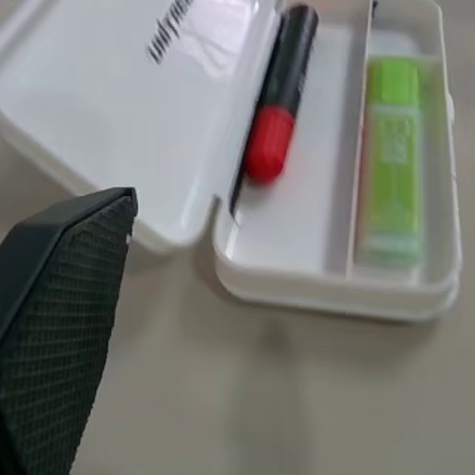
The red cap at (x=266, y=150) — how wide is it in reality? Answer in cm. The width across the red cap at (x=266, y=150) works out to 1.6 centimeters.
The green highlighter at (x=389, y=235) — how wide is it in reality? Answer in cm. The width across the green highlighter at (x=389, y=235) works out to 2.3 centimeters.
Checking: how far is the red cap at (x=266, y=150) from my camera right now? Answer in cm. Along the camera's viewing axis, the red cap at (x=266, y=150) is 23.5 centimeters out.
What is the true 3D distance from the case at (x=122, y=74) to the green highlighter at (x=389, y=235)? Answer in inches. The green highlighter at (x=389, y=235) lies at a distance from the case at (x=122, y=74) of about 4.4 inches.
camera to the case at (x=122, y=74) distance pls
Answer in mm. The range from the camera to the case at (x=122, y=74) is 207 millimeters.
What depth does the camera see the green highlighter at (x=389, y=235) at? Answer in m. Seen from the camera, the green highlighter at (x=389, y=235) lies at a depth of 0.210 meters.
